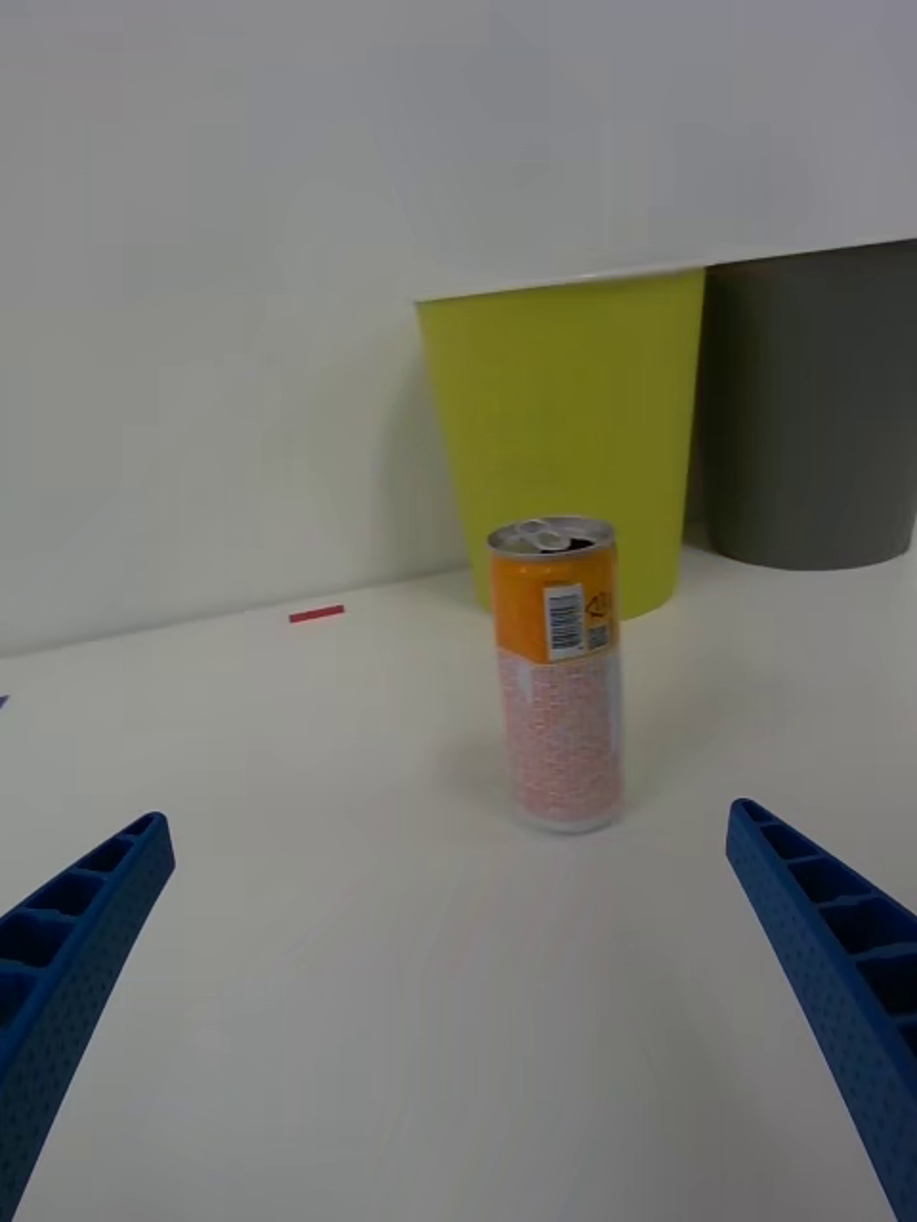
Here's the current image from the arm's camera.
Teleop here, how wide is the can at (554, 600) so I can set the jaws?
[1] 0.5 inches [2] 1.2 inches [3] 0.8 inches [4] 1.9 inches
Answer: 4
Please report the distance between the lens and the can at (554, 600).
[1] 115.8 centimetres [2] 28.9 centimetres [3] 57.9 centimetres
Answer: 2
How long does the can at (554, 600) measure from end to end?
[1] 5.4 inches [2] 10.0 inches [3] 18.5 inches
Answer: 1
